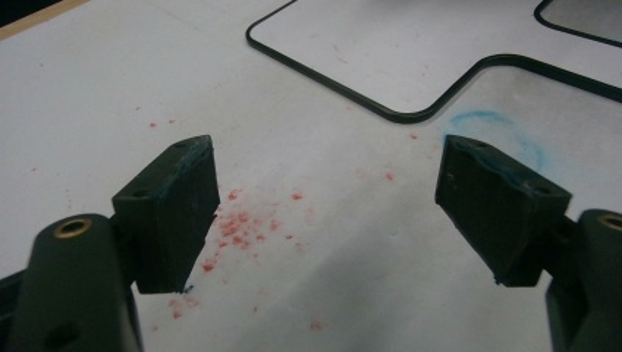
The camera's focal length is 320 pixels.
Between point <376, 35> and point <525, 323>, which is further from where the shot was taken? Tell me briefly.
Point <376, 35>.
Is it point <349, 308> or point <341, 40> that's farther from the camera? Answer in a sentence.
Point <341, 40> is further away.
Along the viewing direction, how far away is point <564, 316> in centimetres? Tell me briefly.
7 centimeters or so.
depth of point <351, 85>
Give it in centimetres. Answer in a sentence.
I'd estimate 19 centimeters.
